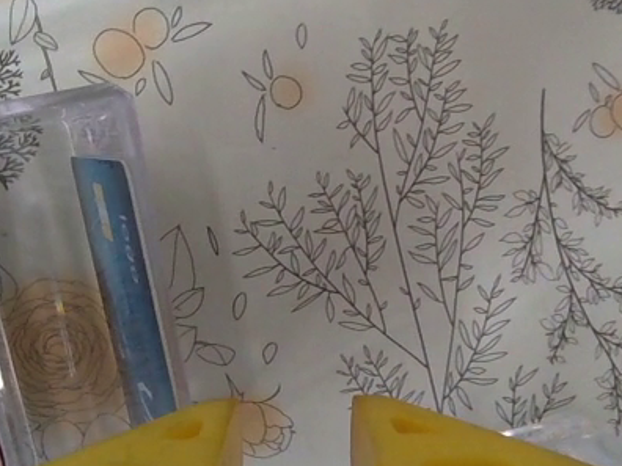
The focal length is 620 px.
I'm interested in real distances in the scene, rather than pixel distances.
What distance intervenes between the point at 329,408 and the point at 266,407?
1.8 cm

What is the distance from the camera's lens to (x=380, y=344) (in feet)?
0.565

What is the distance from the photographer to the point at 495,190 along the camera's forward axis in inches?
6.61

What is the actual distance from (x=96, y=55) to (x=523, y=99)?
11.1 cm

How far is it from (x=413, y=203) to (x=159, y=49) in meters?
0.077

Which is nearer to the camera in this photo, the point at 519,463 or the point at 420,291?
the point at 519,463

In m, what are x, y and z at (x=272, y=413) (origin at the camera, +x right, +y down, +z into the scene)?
(-0.011, 0.049, 0.172)

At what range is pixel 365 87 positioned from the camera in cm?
15.7

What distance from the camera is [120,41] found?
5.73 inches

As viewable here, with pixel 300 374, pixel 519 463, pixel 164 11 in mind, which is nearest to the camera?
pixel 519 463

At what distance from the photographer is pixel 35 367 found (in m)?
0.157

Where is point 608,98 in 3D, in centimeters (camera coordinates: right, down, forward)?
(8.1, -3.7, 16.7)

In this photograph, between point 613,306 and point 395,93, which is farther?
point 613,306

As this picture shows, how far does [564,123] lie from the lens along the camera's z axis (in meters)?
0.167

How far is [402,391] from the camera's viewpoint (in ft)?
0.578

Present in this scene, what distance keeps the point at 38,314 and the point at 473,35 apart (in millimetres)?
133

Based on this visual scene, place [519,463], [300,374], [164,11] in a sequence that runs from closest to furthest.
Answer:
[519,463] → [164,11] → [300,374]

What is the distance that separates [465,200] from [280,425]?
80 millimetres

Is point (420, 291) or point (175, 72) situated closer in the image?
point (175, 72)

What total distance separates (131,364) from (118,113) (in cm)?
6.3

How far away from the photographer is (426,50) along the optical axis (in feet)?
0.516

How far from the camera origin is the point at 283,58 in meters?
0.152

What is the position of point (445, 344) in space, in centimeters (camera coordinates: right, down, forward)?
(3.7, 3.1, 17.5)
